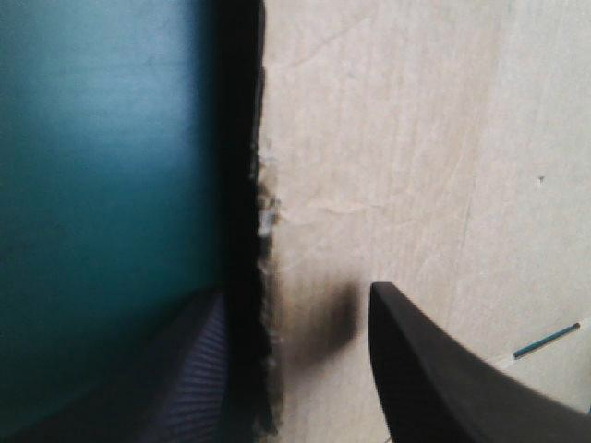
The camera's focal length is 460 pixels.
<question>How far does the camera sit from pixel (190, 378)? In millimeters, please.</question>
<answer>About 84 mm</answer>
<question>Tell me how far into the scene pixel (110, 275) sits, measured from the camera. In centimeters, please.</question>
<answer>About 10.3 cm</answer>
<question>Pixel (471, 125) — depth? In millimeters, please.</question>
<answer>About 143 mm</answer>
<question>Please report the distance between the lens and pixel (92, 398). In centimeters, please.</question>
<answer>About 7.1 cm</answer>
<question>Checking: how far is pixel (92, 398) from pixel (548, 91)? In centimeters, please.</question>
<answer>About 16.7 cm</answer>
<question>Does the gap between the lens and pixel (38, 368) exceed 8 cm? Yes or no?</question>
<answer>Yes</answer>
